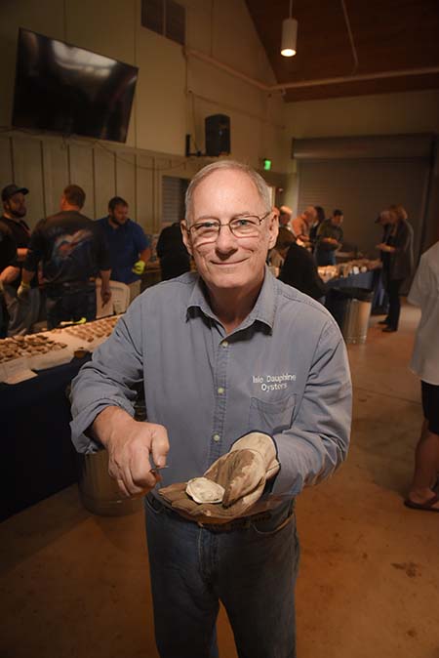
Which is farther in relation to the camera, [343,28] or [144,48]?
[343,28]

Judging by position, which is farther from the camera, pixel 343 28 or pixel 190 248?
pixel 343 28

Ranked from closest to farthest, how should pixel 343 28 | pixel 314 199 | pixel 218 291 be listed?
pixel 218 291, pixel 343 28, pixel 314 199

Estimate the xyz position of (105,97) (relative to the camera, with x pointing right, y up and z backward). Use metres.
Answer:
(-1.55, 3.16, -6.19)

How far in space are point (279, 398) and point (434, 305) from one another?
1936mm

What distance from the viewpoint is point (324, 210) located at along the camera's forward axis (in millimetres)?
10703

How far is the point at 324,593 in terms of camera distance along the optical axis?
2.21 m

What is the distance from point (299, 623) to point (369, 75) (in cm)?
930

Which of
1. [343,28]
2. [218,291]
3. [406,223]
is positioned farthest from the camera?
[343,28]

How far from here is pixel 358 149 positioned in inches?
389

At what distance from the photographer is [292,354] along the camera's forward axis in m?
1.14

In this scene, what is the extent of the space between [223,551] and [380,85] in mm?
10645

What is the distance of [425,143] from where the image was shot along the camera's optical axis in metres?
9.15

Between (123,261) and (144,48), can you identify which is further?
(144,48)

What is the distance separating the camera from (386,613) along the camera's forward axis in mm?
2109

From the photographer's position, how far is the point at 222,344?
3.85 ft

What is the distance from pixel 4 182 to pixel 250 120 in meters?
6.12

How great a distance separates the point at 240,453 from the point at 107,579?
1.72 meters

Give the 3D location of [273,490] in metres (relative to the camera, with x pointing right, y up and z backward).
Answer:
(0.12, -0.35, -0.97)

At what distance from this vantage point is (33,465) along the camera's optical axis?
2627 mm

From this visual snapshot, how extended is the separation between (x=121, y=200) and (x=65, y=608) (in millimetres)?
4015

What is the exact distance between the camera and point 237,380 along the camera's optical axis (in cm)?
115

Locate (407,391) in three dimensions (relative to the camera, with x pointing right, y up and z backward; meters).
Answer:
(1.94, -0.65, -4.69)
